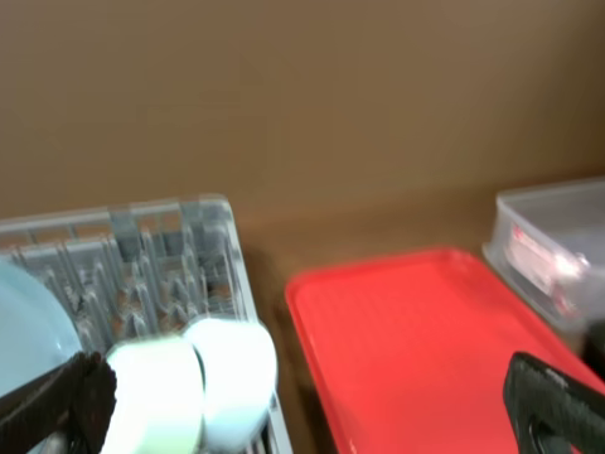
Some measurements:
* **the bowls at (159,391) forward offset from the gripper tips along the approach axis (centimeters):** 14.4
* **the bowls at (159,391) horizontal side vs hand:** left
